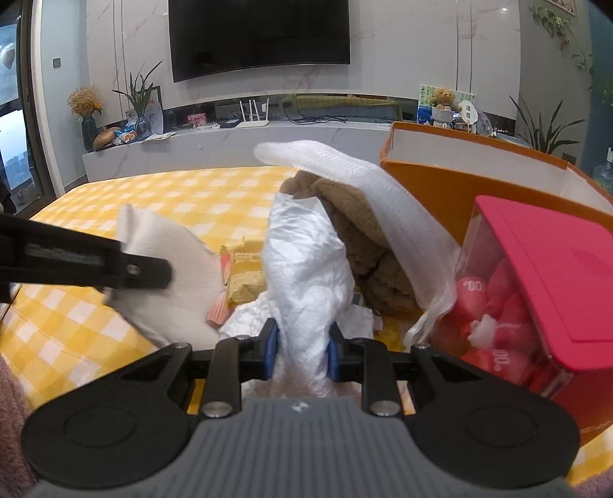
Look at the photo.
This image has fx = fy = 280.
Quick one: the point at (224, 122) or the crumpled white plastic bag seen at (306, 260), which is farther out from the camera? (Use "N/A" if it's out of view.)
I'd go with the point at (224, 122).

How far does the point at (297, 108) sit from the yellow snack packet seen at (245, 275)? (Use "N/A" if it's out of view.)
About 182.8 cm, straight-line.

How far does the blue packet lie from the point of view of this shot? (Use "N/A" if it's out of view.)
N/A

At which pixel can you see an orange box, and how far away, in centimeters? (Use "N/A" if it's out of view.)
(441, 188), 19.2 cm

